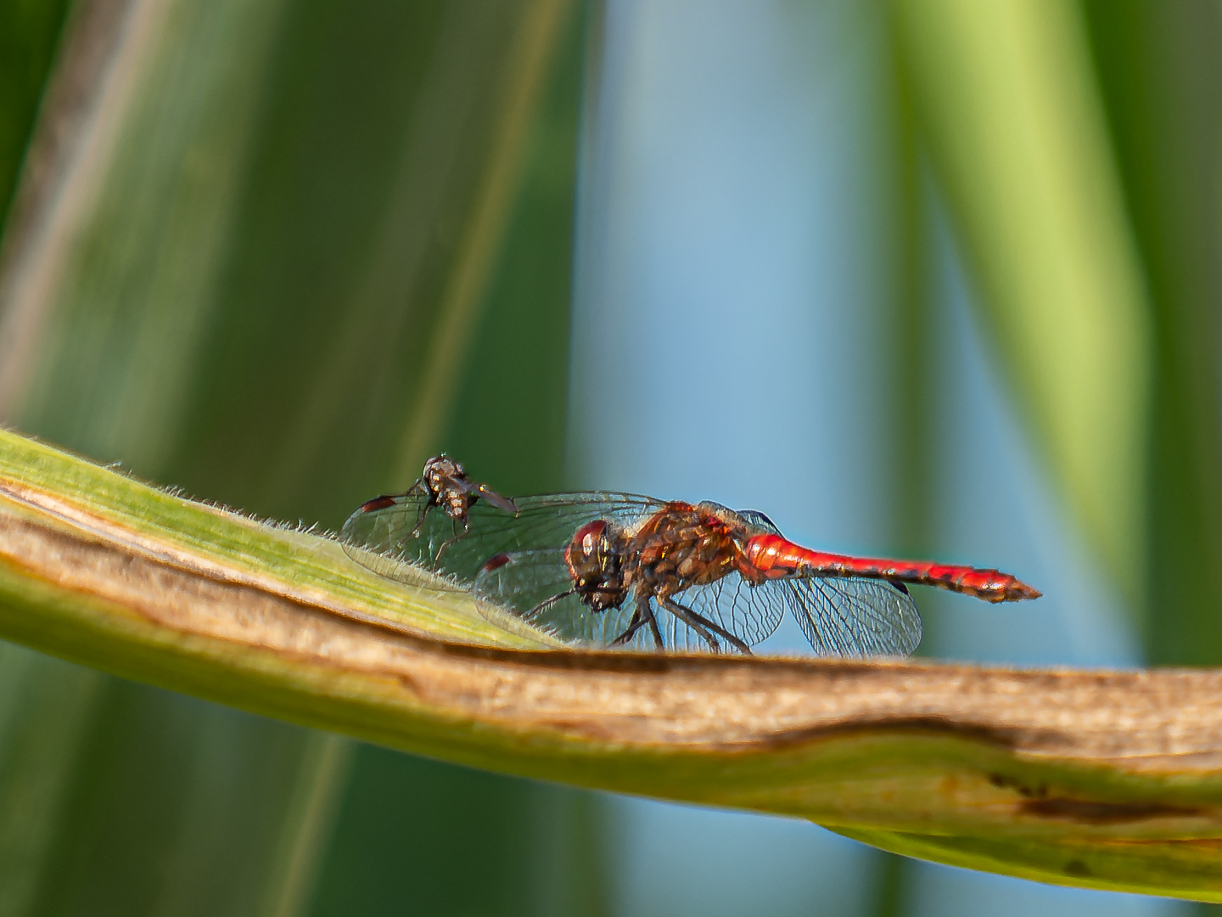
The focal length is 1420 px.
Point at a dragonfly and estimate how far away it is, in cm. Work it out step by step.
Pixel: (666, 572)
Opposite edges: (344, 533), (1038, 597)
Span in pixels = √((1038 - 344)² + (597 - 533)²) = 697 px
True span ≈ 4.7 cm
Depth = focal length × true span / span in pixels = 1420 × 4.7 / 697 = 9.6 cm
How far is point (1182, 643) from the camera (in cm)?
7.8
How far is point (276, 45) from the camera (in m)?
0.061
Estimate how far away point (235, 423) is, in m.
0.061
